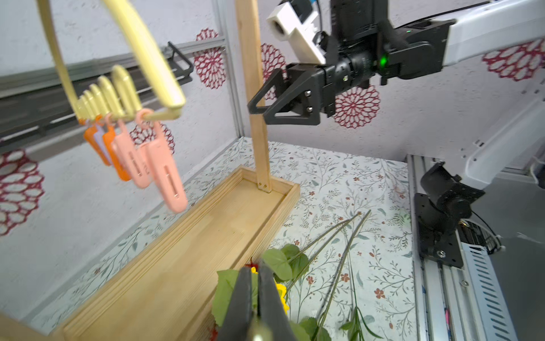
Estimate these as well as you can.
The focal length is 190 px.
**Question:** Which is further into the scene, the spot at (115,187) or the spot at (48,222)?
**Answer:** It would be the spot at (115,187).

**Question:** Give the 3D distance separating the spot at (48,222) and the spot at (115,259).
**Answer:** It comes to 0.169 metres.

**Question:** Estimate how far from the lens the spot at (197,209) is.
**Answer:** Somewhere near 0.564 metres.

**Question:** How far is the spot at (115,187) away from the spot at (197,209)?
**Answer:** It comes to 0.255 metres.

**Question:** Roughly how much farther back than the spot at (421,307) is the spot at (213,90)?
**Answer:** That's about 0.472 metres.

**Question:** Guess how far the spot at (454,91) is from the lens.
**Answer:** That's 0.560 metres.

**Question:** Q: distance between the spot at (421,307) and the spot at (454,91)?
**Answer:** Roughly 0.570 metres in a straight line.

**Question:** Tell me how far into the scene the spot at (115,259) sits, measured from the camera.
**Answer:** It's roughly 0.518 metres from the lens.

